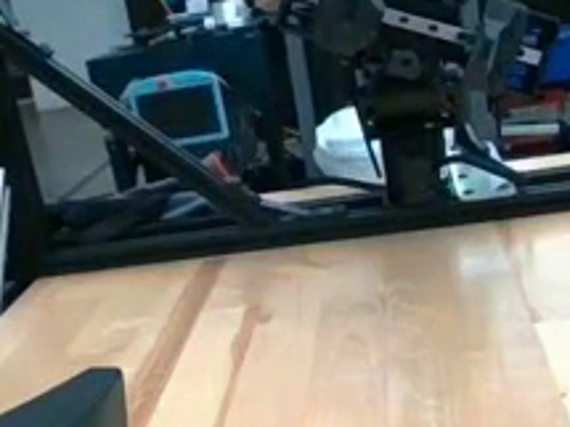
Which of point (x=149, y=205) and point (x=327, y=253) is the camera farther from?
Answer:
point (x=149, y=205)
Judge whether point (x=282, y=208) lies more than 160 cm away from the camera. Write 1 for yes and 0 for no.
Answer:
0
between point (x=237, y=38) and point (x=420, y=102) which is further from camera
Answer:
point (x=237, y=38)
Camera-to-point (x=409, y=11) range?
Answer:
57.4 cm
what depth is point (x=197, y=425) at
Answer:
47.7 cm
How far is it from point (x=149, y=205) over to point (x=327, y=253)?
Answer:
20.7 cm
